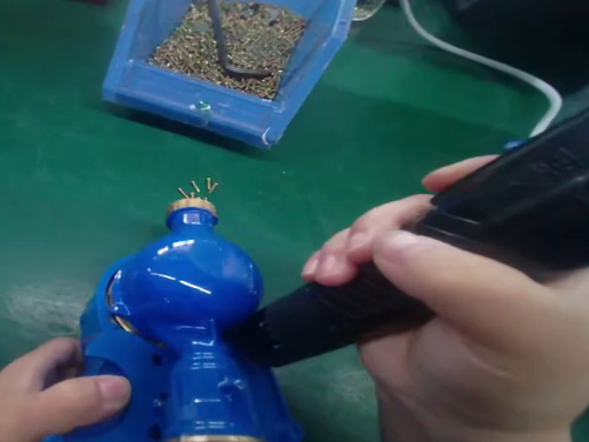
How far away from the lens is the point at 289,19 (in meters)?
0.43

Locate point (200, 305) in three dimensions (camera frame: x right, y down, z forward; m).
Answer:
(-0.044, 0.054, 0.173)

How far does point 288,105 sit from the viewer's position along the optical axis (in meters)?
0.32

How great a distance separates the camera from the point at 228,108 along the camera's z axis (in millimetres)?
309

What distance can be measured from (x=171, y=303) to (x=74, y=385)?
0.06 m

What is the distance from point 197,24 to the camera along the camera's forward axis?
15.03 inches

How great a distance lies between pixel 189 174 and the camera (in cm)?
31.9

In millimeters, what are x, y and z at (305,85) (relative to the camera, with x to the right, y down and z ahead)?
(5, -142, 315)

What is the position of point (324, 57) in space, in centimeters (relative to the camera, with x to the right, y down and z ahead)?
(1.8, -16.3, 30.3)

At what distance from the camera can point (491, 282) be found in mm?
107

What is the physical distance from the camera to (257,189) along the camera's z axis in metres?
0.34

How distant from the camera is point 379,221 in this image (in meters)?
0.14

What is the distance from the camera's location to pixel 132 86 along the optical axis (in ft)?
0.93
